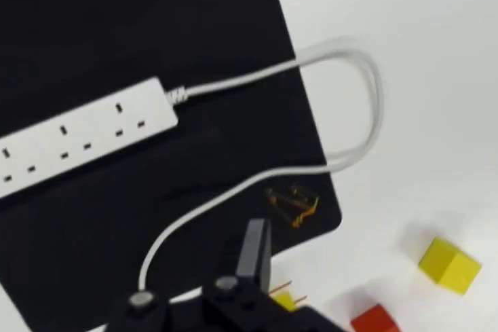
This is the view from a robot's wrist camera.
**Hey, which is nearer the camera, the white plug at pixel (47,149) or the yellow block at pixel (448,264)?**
The white plug.

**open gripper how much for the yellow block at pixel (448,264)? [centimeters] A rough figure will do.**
Around 7 centimeters.

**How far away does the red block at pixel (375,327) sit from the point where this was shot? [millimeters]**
Around 596 millimeters.

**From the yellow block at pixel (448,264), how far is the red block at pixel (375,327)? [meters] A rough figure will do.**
Around 0.12 meters.

